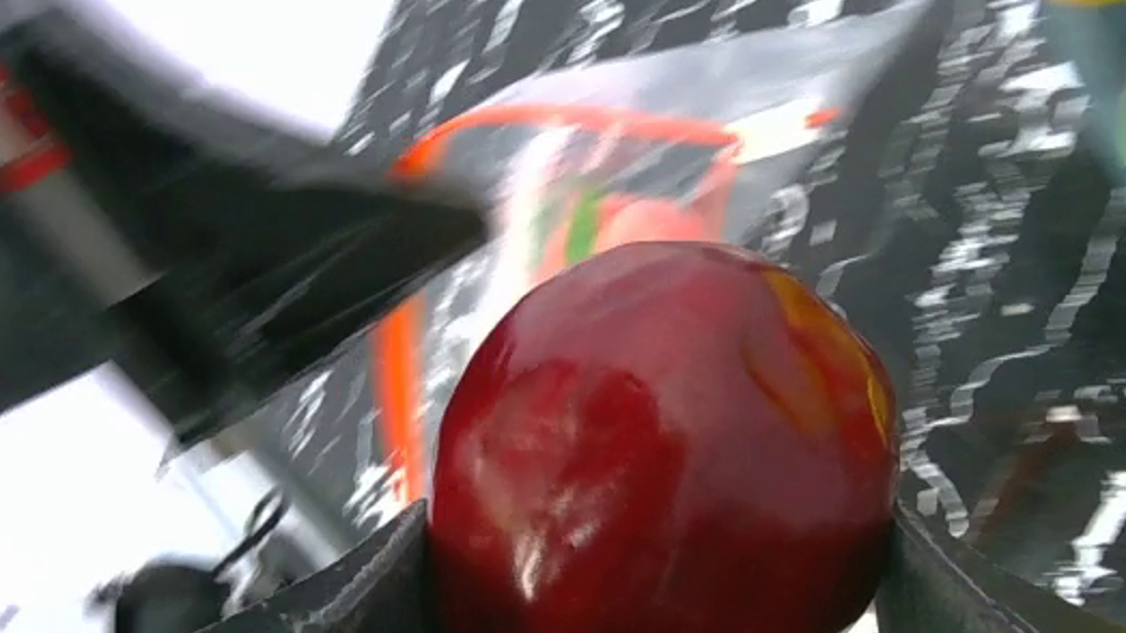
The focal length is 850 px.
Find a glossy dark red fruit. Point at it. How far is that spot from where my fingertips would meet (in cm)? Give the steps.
Where the fingertips would meet: at (665, 517), depth: about 14.9 cm
Glossy dark red fruit: at (664, 472), depth: about 10.9 cm
Forward = object depth - fingertip depth = 10.9 - 14.9 = -4.0 cm
Right of the fingertips: about 0.0 cm
Down from the fingertips: about -1.1 cm
Straight-line distance = sqrt(forward^2 + right^2 + down^2) = sqrt((-4.0)^2 + 0.0^2 + (-1.1)^2) = 4.1 cm
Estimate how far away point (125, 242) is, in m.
0.171
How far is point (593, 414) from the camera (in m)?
0.112
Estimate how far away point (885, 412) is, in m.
0.137
